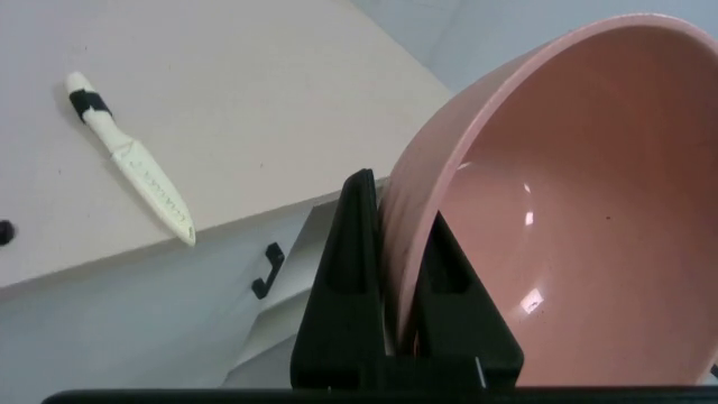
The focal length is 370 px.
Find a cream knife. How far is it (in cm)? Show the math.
Pixel: (129, 163)
Endpoints: (119, 169), (146, 148)
Apparent size = sqrt((146 - 119)^2 + (169 - 148)^2) = 34 px
Actual size ≈ 2.8 cm
Depth = focal length * actual size / apparent size = 370 * 2.8 / 34 = 30.5 cm
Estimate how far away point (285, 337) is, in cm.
92.6
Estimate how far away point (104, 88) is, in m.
0.37
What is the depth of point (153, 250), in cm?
27.9
